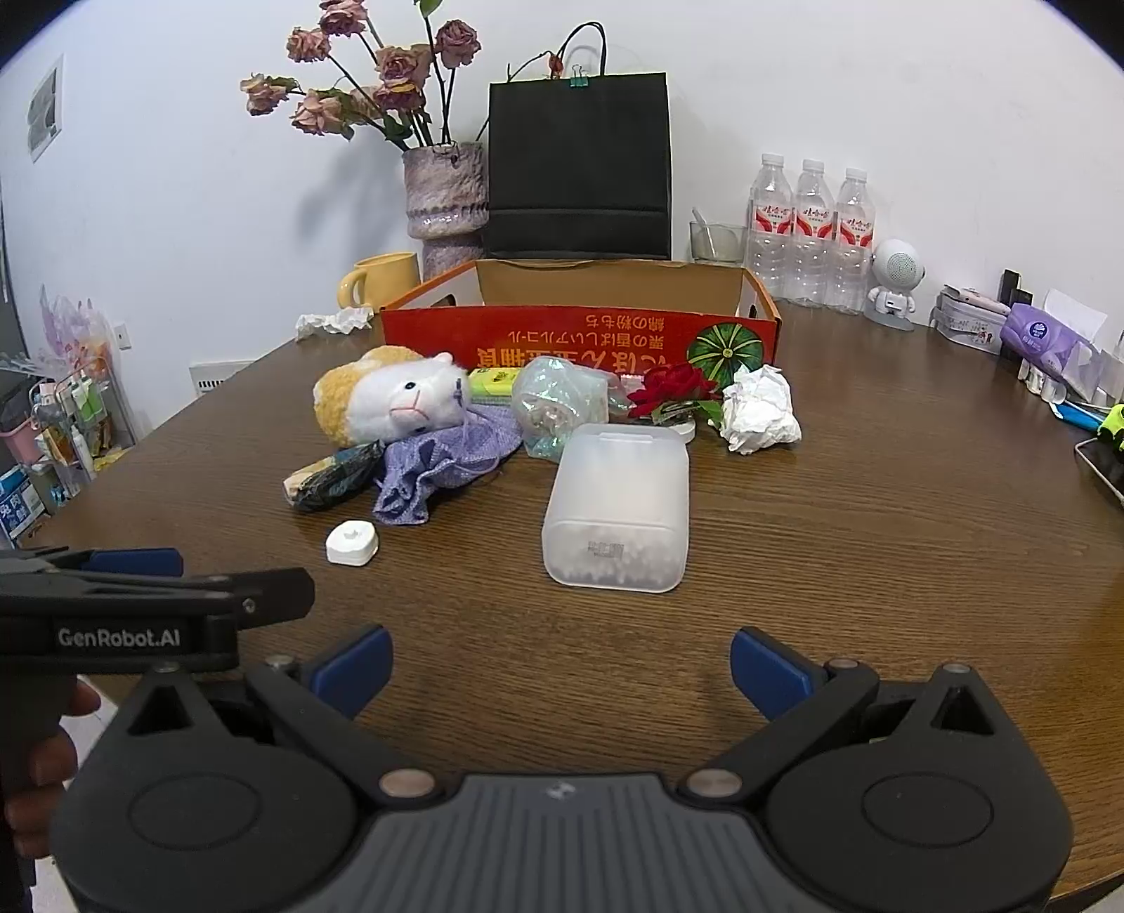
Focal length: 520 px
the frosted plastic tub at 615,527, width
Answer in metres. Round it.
About 0.06 metres

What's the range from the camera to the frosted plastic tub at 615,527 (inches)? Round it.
About 9 inches

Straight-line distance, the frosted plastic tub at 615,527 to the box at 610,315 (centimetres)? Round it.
About 22 centimetres

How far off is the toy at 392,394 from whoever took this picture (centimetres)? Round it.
About 30 centimetres

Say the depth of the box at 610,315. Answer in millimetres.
About 374 millimetres

